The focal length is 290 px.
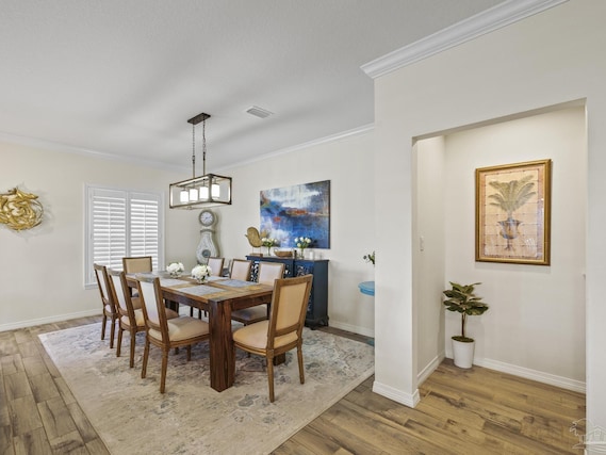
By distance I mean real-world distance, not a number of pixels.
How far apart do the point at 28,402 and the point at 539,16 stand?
176 inches

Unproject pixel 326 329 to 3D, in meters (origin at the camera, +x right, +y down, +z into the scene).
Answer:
(0.32, 1.42, 4.07)

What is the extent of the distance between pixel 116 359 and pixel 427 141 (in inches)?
150

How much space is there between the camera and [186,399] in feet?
7.54

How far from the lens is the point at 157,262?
5.49 m

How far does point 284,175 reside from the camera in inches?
190

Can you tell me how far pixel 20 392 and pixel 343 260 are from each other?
3555mm

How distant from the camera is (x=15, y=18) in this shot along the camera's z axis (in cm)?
175

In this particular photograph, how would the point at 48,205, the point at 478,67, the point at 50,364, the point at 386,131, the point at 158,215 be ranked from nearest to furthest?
1. the point at 478,67
2. the point at 386,131
3. the point at 50,364
4. the point at 48,205
5. the point at 158,215

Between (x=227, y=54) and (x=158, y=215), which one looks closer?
(x=227, y=54)

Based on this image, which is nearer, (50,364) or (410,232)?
(410,232)

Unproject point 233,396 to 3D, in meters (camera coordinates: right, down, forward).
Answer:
(-0.57, 1.37, 2.34)

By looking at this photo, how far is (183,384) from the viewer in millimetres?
2518

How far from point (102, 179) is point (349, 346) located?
472 centimetres

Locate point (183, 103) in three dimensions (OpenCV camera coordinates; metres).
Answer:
(-1.26, -1.30, 3.00)

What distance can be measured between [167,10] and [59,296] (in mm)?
4604

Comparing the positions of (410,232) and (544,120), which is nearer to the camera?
(410,232)

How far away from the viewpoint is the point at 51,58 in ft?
7.07

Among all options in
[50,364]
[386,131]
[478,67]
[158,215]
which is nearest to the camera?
[478,67]

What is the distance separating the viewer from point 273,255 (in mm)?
4754

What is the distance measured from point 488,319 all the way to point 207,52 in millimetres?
3452

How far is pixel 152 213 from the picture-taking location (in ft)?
17.8

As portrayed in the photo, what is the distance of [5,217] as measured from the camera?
3.83 m
